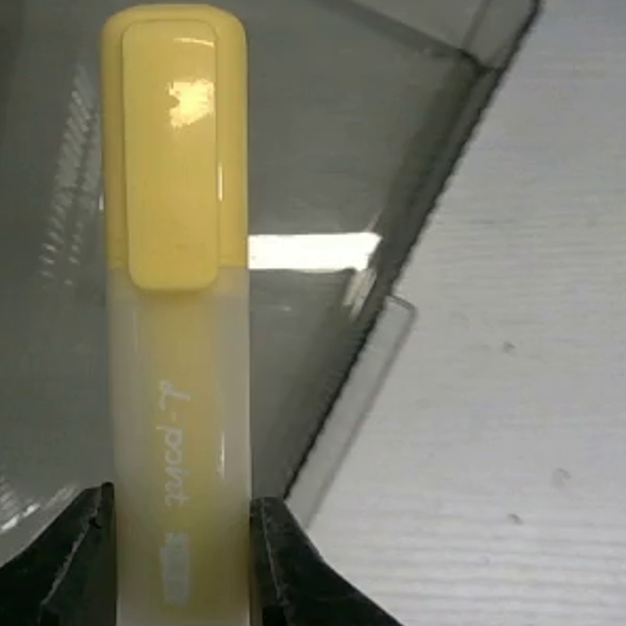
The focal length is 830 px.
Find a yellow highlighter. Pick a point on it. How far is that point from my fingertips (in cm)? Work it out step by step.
Where the fingertips would meet: pixel (186, 514), depth ≈ 14.9 cm
Yellow highlighter: pixel (176, 307), depth ≈ 13.9 cm
Ahead = object depth - fingertip depth = 13.9 - 14.9 = -1.0 cm
Right of the fingertips ≈ -0.1 cm
Down from the fingertips ≈ -3.6 cm
Distance = √(ahead² + right² + down²) = √((-1.0)² + (-0.1)² + (-3.6)²) = 3.7 cm
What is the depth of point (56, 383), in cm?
27.8
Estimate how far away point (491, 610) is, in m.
0.272
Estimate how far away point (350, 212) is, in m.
0.265
